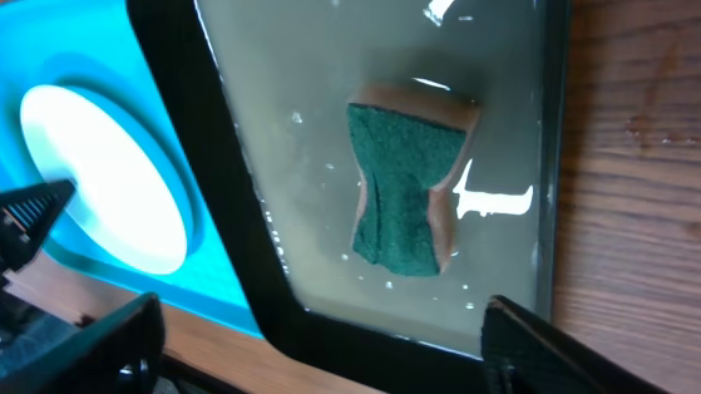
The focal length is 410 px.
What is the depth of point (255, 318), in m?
0.299
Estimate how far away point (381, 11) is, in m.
0.177
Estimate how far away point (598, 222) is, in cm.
18.3
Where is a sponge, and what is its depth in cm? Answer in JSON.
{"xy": [413, 124], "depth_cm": 17.0}
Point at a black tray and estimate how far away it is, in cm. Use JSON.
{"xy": [390, 363], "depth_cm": 28.1}
